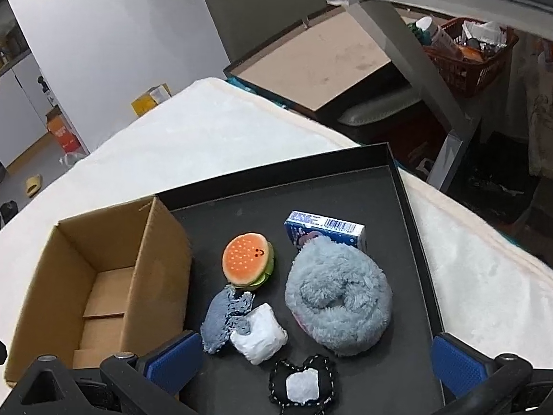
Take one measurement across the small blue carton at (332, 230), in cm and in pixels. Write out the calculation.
Real size ≈ 7.6 cm
Opposite edges: (285, 228), (365, 233)
Size in pixels = sqrt((365 - 285)^2 + (233 - 228)^2) = 80 px
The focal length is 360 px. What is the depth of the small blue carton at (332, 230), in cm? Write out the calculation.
Depth = focal length * real size / size in pixels = 360 * 7.6 / 80 = 34.2 cm
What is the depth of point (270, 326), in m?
0.294
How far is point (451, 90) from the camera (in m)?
0.551
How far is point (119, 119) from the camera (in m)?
1.435
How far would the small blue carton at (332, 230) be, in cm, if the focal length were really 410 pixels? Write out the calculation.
Depth = focal length * real size / size in pixels = 410 * 7.6 / 80 = 39.0 cm
